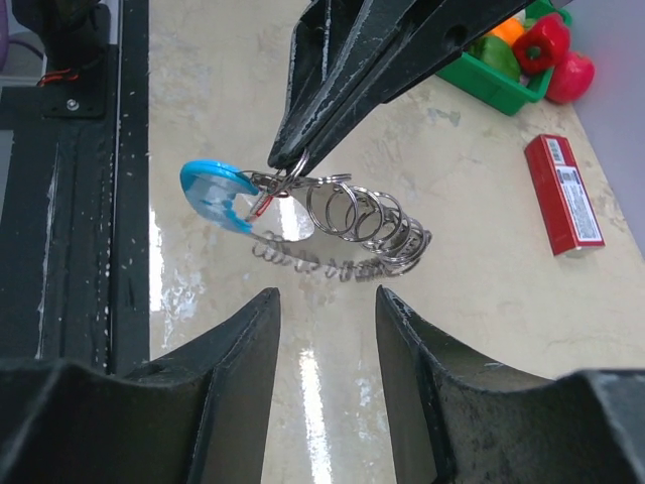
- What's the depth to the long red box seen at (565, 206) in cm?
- Approx. 55.5 centimetres
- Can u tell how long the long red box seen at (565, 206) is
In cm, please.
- Approx. 19.0 centimetres
